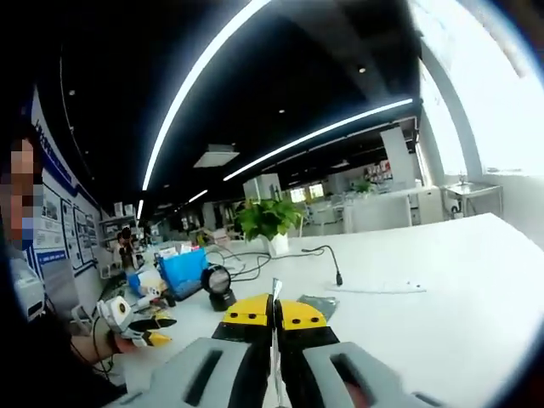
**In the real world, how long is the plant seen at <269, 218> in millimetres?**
I make the plant seen at <269, 218> about 328 mm.

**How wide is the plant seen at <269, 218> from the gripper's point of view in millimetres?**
I'd put it at 208 mm.

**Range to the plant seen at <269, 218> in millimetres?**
I'd say 914 mm.

